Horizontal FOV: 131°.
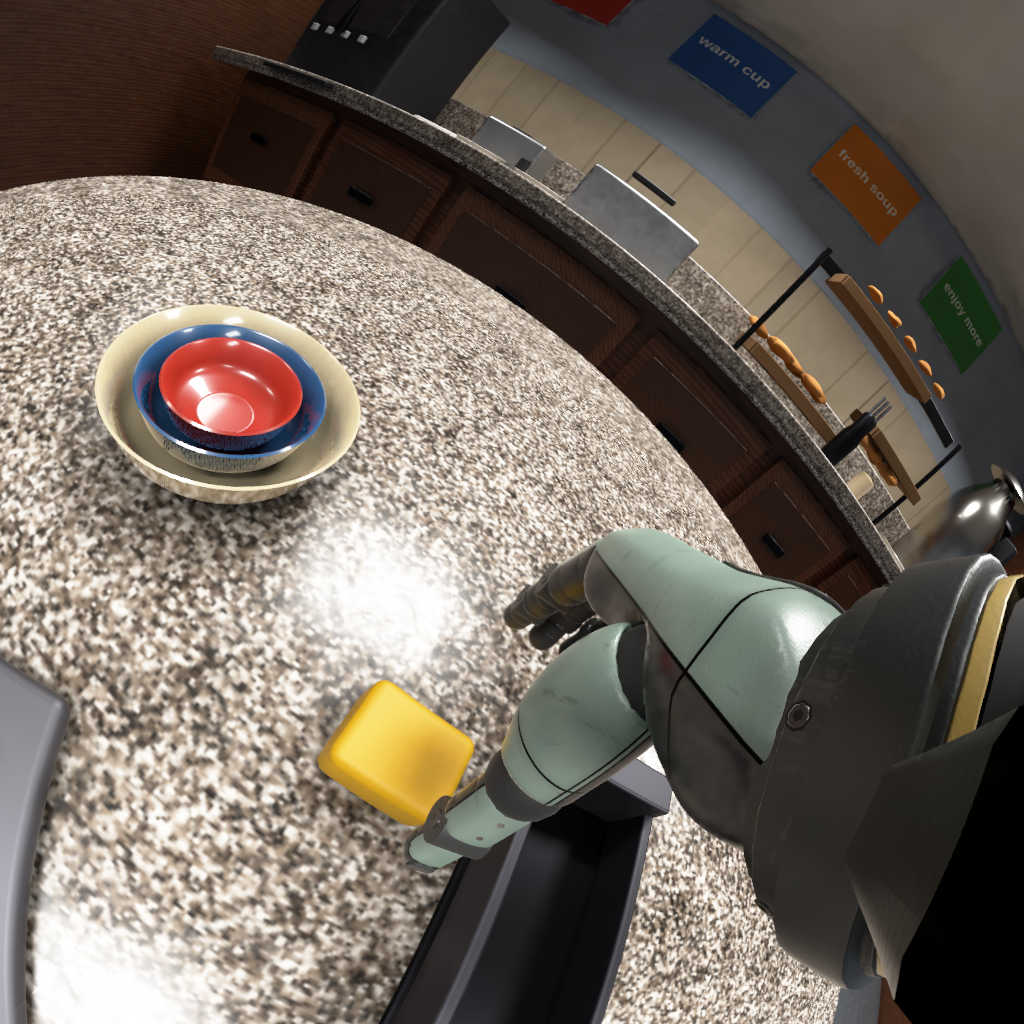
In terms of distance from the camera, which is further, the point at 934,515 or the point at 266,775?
the point at 934,515

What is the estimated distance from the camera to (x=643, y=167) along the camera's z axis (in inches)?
92.61

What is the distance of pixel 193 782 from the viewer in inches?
6.26

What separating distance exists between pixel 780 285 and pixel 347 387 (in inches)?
128.86

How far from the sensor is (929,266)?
188.8 cm

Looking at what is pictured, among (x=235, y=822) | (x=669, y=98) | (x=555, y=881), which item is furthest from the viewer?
(x=669, y=98)

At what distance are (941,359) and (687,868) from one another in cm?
397.6

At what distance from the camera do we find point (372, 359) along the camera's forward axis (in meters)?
0.487

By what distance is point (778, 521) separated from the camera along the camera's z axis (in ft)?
6.023

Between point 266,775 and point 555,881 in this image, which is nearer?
point 266,775

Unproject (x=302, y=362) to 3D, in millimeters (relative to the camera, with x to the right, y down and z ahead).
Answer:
(-176, -125, 332)

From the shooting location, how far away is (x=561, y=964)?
182 millimetres

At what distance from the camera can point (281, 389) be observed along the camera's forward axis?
1.046ft

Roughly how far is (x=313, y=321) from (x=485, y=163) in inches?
54.50

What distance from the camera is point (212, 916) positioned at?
0.117m

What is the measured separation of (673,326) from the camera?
1.649 metres

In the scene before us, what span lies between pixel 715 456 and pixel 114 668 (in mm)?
2001

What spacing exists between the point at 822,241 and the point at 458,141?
258.0 cm

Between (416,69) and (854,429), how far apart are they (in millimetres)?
2590

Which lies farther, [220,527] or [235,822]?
[220,527]

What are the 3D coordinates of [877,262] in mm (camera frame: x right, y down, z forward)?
(2614, -1785, 2077)

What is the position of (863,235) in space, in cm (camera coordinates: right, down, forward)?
(248.3, -195.3, 202.6)

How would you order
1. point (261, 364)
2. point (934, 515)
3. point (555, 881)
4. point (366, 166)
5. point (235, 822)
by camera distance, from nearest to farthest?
point (235, 822) < point (555, 881) < point (261, 364) < point (366, 166) < point (934, 515)
